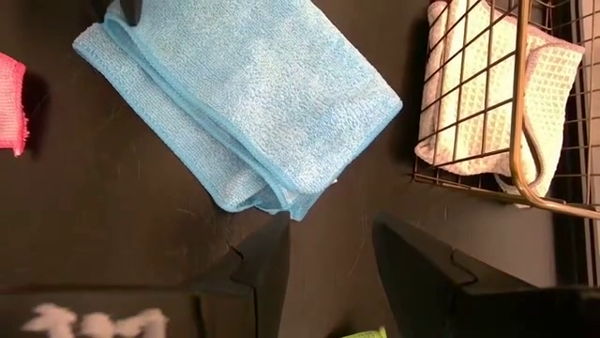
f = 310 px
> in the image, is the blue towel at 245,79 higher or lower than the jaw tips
Higher
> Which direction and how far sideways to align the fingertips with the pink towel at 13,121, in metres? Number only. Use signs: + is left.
0.185
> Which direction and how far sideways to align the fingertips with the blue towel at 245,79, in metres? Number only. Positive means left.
0.052
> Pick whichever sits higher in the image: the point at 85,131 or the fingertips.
The point at 85,131
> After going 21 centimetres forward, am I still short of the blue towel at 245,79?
No
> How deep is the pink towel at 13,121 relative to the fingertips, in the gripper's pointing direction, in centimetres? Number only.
8.6
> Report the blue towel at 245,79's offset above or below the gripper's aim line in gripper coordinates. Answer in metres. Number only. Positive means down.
-0.040
